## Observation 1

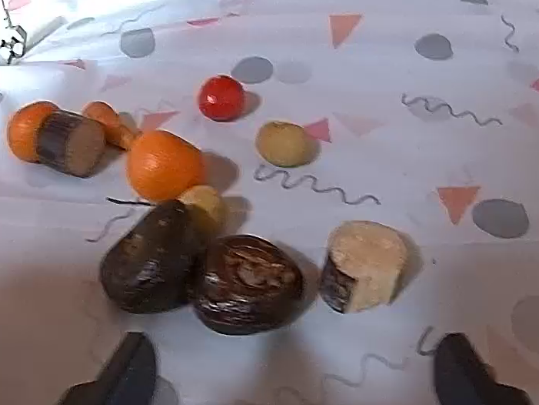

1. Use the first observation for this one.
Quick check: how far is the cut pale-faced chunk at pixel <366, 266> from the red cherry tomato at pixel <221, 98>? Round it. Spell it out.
Fifteen centimetres.
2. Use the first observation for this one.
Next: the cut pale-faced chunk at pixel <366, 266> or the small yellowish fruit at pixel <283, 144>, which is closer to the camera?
The cut pale-faced chunk.
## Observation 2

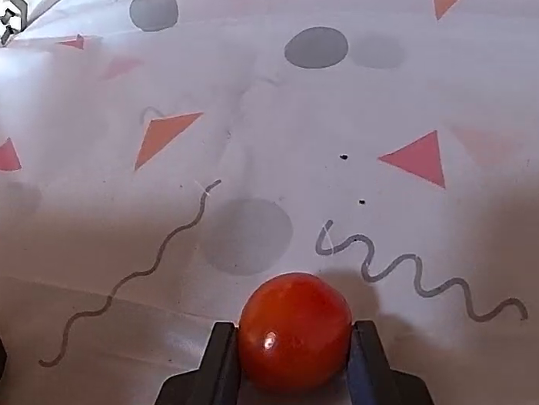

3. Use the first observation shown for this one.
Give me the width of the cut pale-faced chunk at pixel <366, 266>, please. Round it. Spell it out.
Three centimetres.
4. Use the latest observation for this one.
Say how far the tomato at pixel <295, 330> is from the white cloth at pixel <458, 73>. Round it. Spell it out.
Fifteen centimetres.
